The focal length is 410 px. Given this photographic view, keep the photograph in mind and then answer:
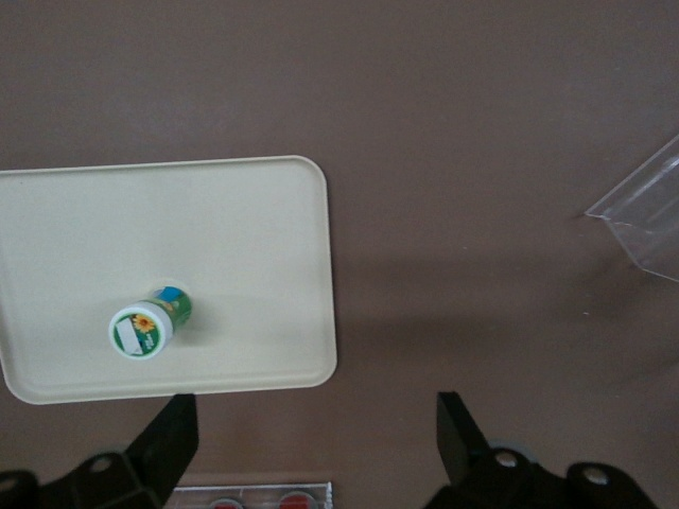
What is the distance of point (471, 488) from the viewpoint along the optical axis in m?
0.082

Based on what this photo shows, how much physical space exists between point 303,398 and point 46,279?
1.071 feet

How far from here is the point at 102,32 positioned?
0.414 m

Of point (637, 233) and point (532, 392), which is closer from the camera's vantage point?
point (637, 233)

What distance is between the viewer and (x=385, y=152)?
44.8 centimetres

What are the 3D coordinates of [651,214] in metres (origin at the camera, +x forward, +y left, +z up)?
(0.474, -0.360, 0.047)

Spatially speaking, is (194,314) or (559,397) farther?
(559,397)

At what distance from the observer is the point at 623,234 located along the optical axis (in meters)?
0.477

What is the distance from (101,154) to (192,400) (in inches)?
15.64

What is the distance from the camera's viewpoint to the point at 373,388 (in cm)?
50.1

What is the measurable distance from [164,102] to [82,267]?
20.8 centimetres

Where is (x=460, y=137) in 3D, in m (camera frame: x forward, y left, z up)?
(0.448, -0.128, 0.130)

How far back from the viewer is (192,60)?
422mm

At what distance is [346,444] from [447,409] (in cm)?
43.8

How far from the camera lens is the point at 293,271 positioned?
467 millimetres

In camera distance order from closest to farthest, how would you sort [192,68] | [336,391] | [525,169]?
[192,68] → [525,169] → [336,391]

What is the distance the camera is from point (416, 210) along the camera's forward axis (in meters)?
0.462

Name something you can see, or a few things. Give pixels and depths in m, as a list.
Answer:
- tray (255,232): 0.458 m
